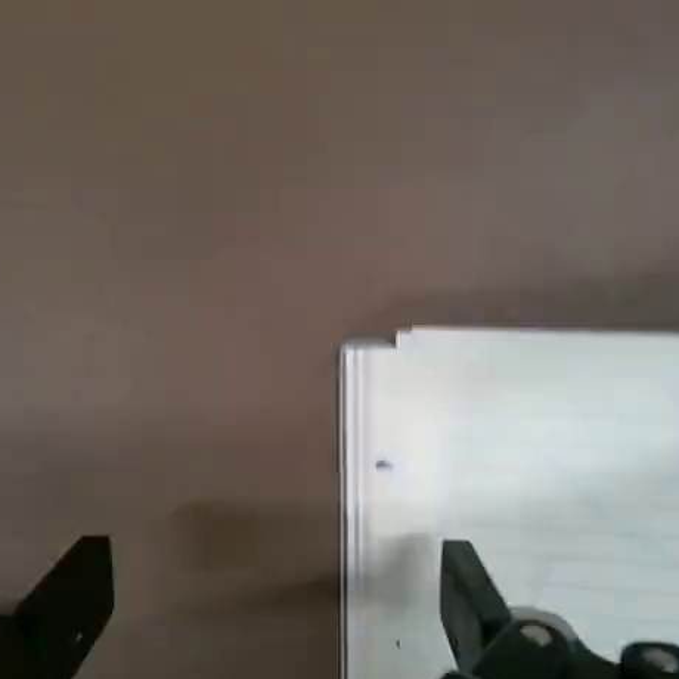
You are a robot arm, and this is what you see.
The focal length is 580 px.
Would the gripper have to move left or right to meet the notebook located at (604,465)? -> right
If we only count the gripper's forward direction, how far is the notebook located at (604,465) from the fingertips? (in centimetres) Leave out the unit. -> 0.9
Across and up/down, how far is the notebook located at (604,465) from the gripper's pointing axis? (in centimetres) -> 9.1 right, 2.1 up
